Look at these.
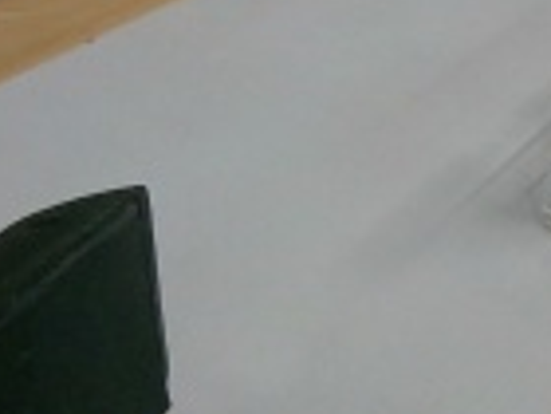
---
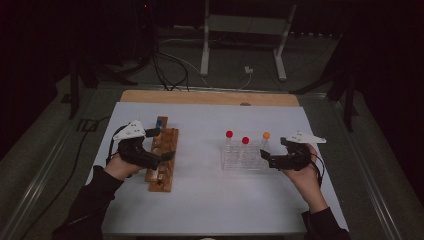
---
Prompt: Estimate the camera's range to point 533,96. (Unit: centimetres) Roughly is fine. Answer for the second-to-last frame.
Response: Approximately 38 centimetres.

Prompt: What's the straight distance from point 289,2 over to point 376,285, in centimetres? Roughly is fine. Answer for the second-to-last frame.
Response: I get 20 centimetres.

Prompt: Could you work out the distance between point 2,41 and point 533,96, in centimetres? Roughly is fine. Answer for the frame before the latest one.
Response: Looks like 27 centimetres.

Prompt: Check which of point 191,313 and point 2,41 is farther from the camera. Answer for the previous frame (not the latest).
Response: Point 2,41 is farther.

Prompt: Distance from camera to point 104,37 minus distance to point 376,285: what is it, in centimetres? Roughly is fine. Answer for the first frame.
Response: The gap is 12 centimetres.

